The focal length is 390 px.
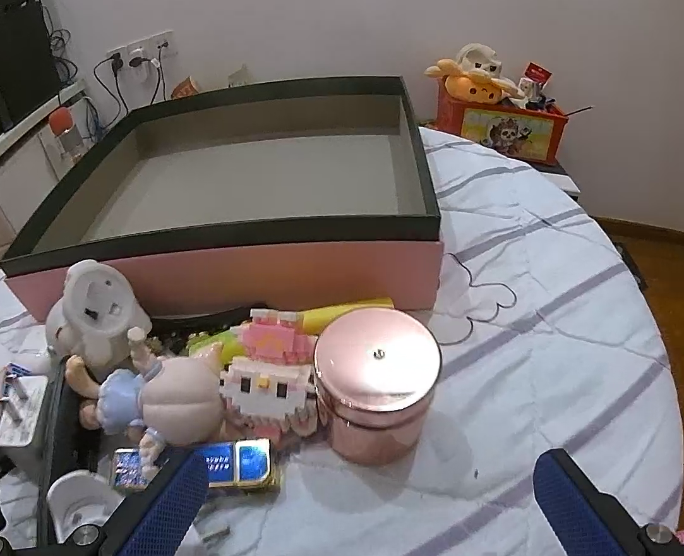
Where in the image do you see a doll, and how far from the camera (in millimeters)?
(155, 396), 146 millimeters

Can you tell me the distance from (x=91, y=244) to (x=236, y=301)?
90 millimetres

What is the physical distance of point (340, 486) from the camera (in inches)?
5.60

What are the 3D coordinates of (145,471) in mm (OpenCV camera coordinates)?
(-85, 77, 135)

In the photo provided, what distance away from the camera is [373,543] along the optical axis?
4.85 inches

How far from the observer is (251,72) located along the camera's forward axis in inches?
41.42

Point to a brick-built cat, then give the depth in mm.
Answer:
(269, 377), 151 mm

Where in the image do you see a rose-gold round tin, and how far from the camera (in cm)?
(376, 390), 12.3 cm

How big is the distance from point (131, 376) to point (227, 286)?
6.8 centimetres

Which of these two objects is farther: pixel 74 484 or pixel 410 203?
pixel 410 203

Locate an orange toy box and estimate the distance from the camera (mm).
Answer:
[503, 118], 888 mm

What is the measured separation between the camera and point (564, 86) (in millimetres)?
1002

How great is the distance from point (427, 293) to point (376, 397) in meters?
0.090

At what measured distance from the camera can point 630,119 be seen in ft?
3.357

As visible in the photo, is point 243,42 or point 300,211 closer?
point 300,211

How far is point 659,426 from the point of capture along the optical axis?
14.2 centimetres

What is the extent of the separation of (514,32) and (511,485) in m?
1.215

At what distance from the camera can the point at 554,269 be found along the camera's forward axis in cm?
22.3

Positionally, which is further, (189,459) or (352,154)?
(352,154)

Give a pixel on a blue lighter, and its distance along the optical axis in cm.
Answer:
[231,465], 14.0 cm

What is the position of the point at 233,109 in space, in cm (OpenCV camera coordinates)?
(-10.9, -17.2, 35.6)

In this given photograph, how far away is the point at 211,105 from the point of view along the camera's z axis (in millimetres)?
353
